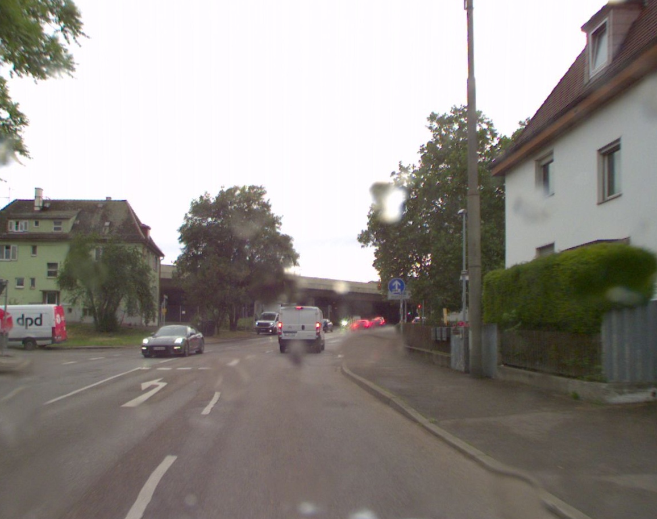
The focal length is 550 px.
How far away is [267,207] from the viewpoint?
174 ft

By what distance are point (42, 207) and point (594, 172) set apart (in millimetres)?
48034

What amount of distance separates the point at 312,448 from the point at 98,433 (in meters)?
3.16

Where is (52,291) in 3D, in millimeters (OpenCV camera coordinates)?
(-24365, 2672, 45522)

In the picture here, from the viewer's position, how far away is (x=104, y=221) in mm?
48859

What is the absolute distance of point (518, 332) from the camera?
12.1 metres

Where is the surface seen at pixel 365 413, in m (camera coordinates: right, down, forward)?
(0.57, 2.57, 9.22)

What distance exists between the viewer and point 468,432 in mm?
7282

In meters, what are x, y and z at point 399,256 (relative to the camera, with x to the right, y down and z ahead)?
(4.98, -0.11, 42.32)

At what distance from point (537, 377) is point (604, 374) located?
6.46 feet

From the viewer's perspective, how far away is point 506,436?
23.1ft

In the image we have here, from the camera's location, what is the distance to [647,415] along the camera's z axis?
7.98 m

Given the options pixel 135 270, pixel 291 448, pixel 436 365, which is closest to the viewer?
pixel 291 448

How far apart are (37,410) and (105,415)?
1577 millimetres

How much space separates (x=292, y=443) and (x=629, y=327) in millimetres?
5761

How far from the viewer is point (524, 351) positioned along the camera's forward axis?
1184 centimetres

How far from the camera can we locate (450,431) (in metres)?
7.37

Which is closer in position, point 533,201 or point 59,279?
point 533,201

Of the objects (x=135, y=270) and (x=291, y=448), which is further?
(x=135, y=270)

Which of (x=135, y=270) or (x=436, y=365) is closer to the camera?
(x=436, y=365)

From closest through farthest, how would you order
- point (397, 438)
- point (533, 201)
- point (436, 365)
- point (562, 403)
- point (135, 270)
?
point (397, 438), point (562, 403), point (436, 365), point (533, 201), point (135, 270)

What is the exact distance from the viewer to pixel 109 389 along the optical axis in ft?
40.4

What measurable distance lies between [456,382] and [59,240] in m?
42.9
